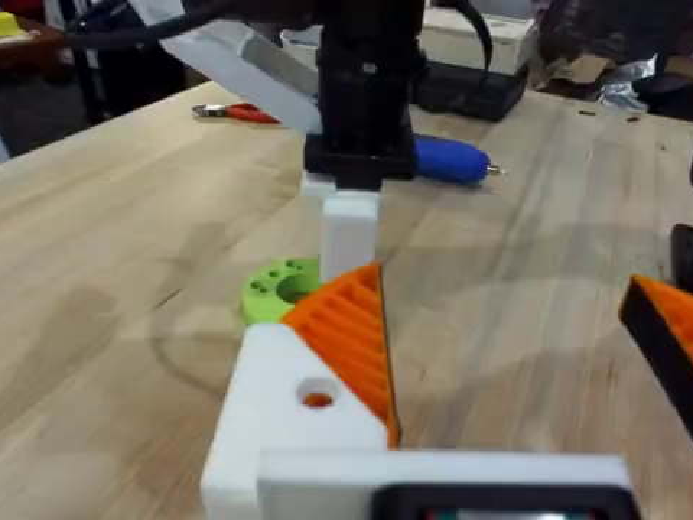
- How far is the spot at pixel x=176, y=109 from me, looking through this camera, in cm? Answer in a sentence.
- Along the camera's viewing axis, the spot at pixel x=176, y=109 is 76.8 centimetres out.
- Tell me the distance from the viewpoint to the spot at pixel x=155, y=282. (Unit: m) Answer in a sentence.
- The camera sees the spot at pixel x=155, y=282 at a depth of 0.449 metres.
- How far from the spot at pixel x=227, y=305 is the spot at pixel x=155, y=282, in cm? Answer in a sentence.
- The vector from the spot at pixel x=155, y=282 to the spot at pixel x=227, y=305 has a length of 6.9 centimetres.
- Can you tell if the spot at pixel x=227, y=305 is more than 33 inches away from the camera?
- no
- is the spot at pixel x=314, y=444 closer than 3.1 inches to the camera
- no
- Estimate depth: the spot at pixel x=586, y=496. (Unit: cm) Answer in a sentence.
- Measured from the camera, the spot at pixel x=586, y=496 is 10.1 centimetres away.
